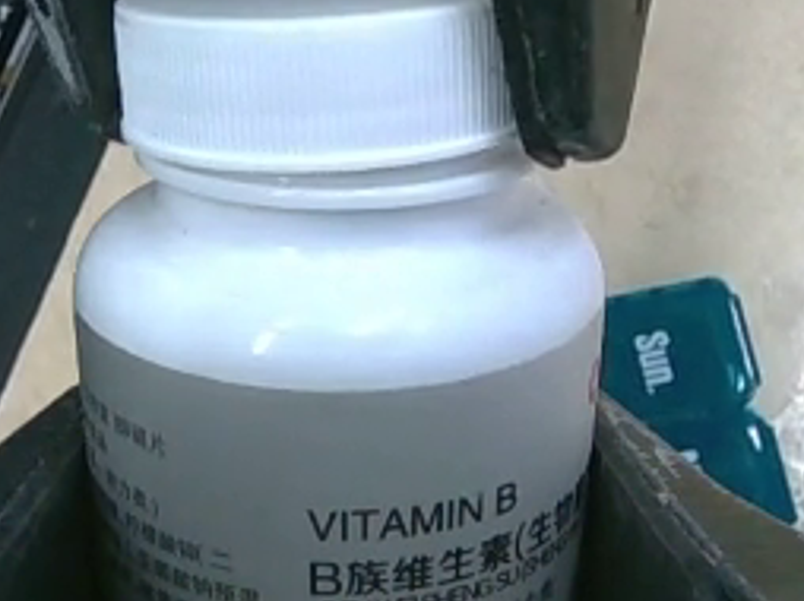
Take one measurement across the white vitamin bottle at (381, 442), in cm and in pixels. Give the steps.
Physical size ~ 4.6 cm
Edges: (90, 442), (590, 442)
Apparent size = 590 - 90 = 500 px
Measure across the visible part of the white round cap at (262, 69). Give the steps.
Physical size ~ 3.1 cm
Edges: (123, 81), (498, 49)
Apparent size = sqrt((498 - 123)**2 + (81 - 49)**2) = 376 px
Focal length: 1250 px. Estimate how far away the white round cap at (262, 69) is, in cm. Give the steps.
Depth = focal length * physical size / apparent size = 1250 * 3.1 / 376 = 10.3 cm
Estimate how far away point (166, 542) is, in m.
0.109
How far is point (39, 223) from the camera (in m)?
0.323
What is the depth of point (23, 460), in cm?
11.6
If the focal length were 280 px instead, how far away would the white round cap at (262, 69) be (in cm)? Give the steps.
Depth = focal length * physical size / apparent size = 280 * 3.1 / 376 = 2.3 cm
